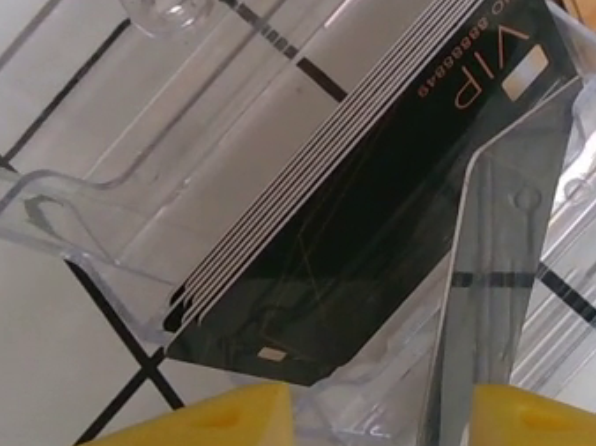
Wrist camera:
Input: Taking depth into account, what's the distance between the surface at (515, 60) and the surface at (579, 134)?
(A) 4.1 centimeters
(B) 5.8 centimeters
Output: B
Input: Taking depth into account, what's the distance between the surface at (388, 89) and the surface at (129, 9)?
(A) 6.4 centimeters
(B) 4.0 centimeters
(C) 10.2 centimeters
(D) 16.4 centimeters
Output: D
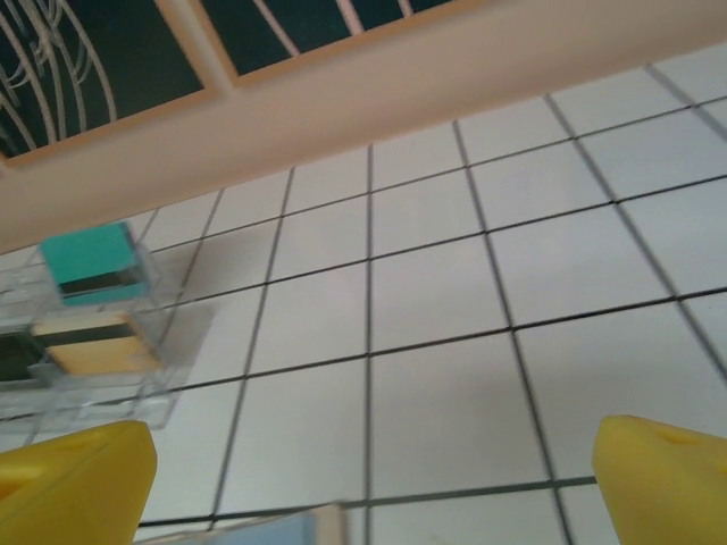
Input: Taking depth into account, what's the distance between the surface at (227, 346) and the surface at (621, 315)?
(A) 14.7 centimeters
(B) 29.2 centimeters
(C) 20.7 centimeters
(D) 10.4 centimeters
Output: B
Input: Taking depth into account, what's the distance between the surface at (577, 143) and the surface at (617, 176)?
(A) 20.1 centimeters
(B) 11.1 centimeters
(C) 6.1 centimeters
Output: C
